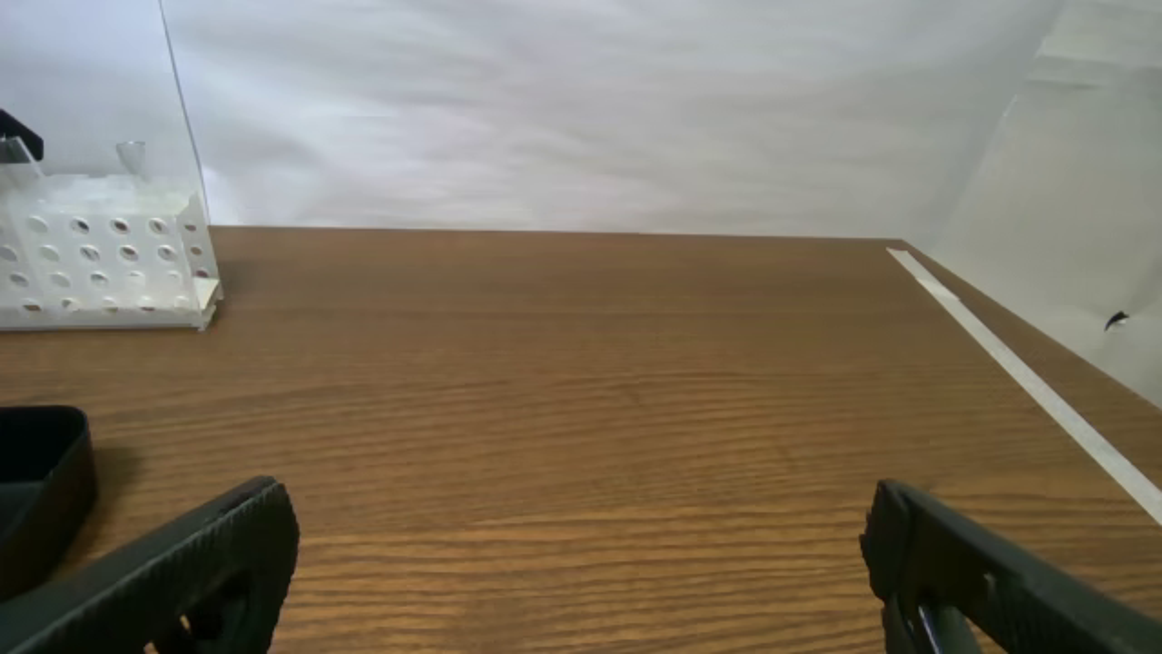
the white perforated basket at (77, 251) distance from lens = 38.1 centimeters
